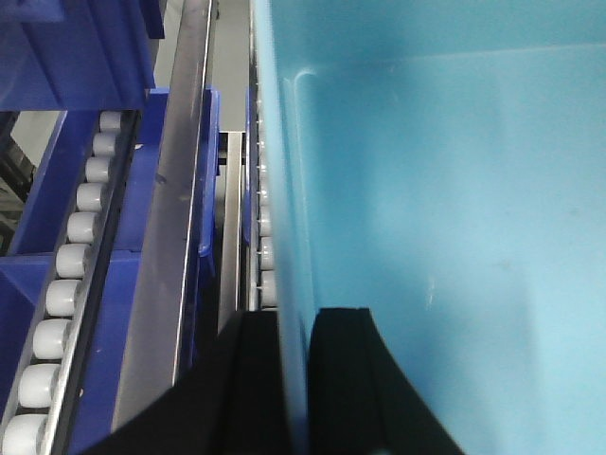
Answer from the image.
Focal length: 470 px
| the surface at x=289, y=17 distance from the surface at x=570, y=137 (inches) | 5.2 |
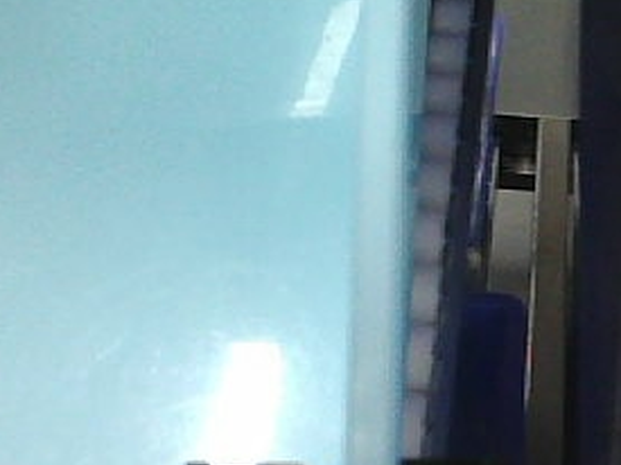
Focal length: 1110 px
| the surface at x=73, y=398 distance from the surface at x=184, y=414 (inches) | 0.8 |
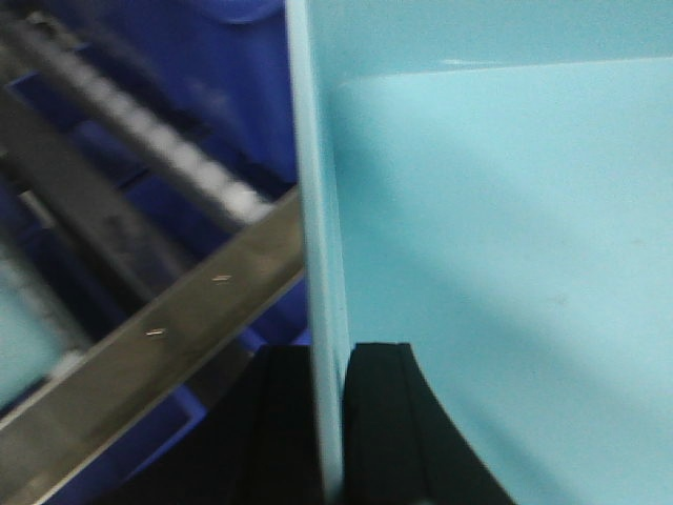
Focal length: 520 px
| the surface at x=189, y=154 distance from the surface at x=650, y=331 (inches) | 15.8 |
